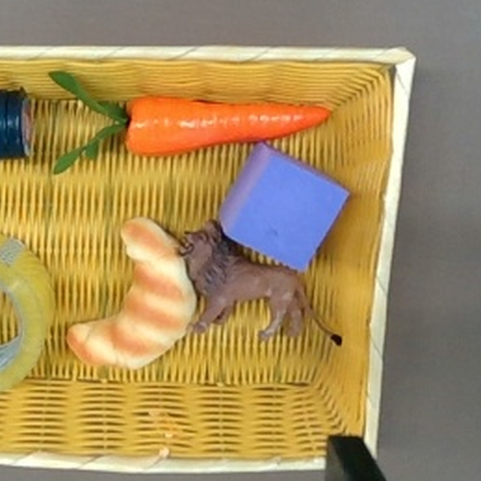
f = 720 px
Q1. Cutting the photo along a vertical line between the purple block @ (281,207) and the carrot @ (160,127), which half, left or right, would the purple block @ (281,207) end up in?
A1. Right

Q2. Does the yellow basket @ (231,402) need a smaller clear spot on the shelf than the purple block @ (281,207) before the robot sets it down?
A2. No

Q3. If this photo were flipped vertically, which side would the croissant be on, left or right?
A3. Left

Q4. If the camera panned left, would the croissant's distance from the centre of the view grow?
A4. No

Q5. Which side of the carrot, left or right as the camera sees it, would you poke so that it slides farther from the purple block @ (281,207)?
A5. Right

